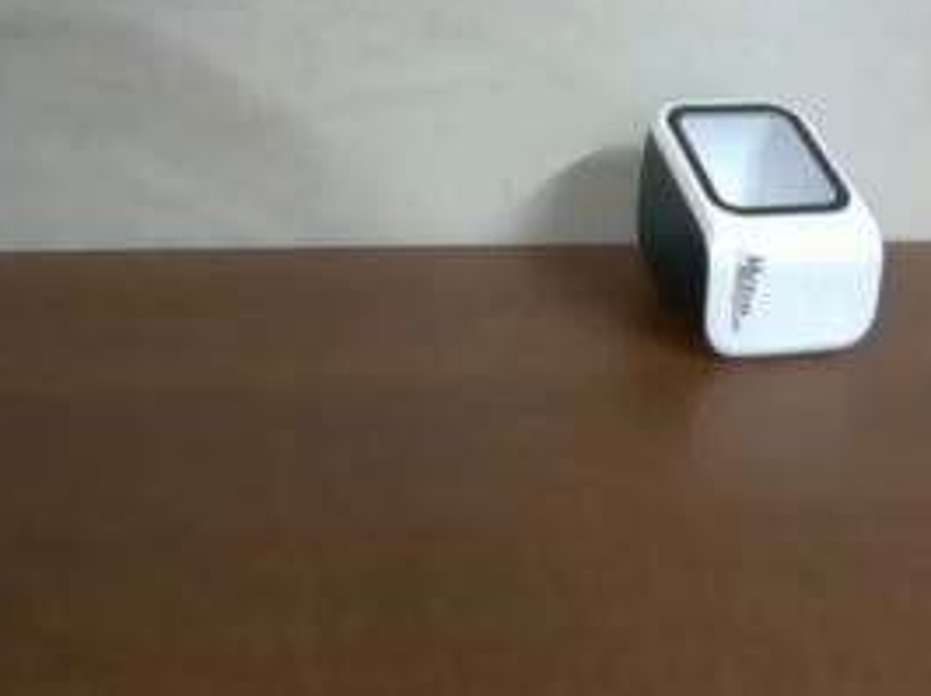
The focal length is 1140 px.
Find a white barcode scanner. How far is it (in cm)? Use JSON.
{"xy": [761, 236], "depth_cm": 51.9}
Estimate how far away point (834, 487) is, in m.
0.457
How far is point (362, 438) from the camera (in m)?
0.469
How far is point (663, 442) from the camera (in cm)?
47.9
